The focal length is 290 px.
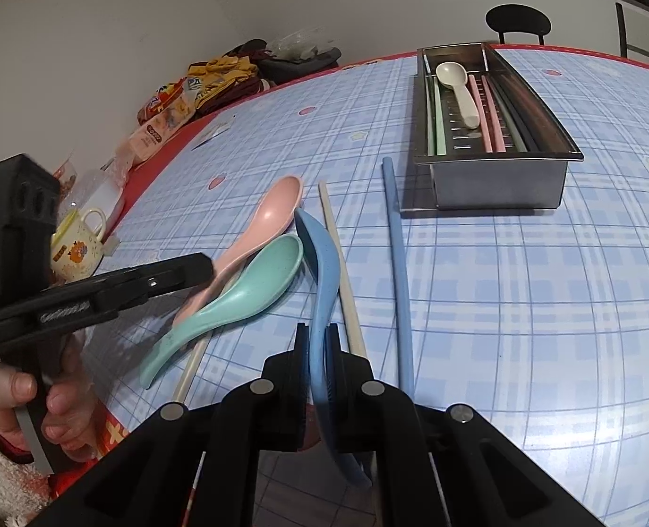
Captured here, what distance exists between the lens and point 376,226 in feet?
0.588

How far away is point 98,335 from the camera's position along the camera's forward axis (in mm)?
230

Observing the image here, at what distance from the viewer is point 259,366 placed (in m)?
0.147

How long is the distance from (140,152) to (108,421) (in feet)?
2.337

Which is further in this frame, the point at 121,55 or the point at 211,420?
the point at 121,55

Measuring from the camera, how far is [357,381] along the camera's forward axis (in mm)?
87

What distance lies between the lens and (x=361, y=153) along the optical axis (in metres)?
0.240

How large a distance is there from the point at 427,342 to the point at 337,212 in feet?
0.370

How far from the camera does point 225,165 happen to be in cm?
34.6

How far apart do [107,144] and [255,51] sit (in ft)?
2.163

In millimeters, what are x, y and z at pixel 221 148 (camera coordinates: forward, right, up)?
(403, -158, 176)

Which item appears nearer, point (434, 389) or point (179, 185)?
point (434, 389)

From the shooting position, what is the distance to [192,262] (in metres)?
0.161

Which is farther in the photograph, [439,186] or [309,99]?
[309,99]

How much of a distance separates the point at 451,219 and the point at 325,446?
0.454 ft

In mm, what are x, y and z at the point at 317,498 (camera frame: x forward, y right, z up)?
(93, -2, -100)

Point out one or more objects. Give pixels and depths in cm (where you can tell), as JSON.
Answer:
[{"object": "yellow mug", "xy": [80, 244], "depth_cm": 30.3}, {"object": "black chair", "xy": [517, 22]}, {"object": "white spoon", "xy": [456, 83]}, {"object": "cream chopstick", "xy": [341, 273]}, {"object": "blue spoon", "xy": [321, 250], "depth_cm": 15.1}, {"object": "steel tray", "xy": [497, 183], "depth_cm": 13.5}]

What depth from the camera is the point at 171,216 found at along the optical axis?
1.045ft
